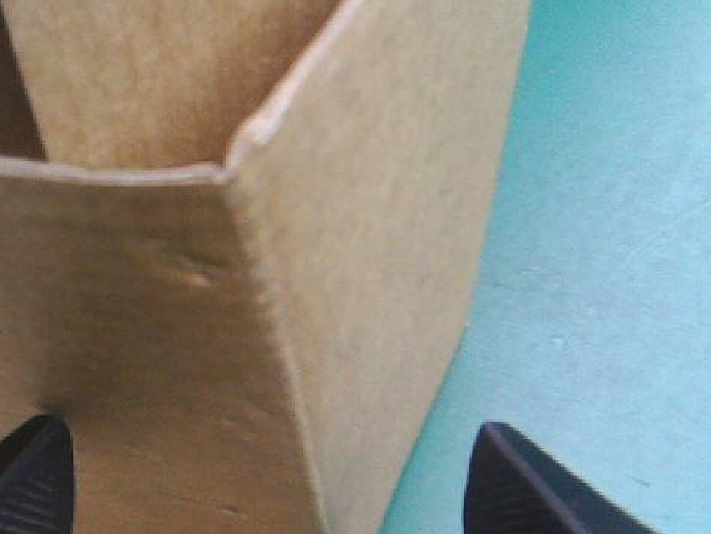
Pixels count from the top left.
Question: Camera view: the box at [145, 313] left or right of the gripper?
Answer: Confirmed: left.

Question: In the gripper's own frame, where vertically is the box at [145, 313] compared with the gripper's line of pointing, in mm? A rough figure will do.
Answer: You need 39 millimetres up.

